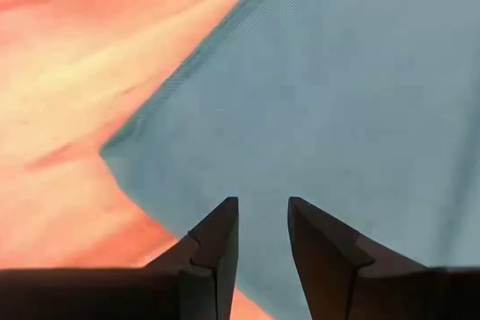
> Along the approach vector, what's the offset from the TCP to the teal cloth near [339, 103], in centimeters? Digits only.
8.3
> Give the two-axis move, ignoring depth, that centers the gripper on the teal cloth. (in centimeters) Digits only. Positive means left and down.
[-5.1, -3.0]
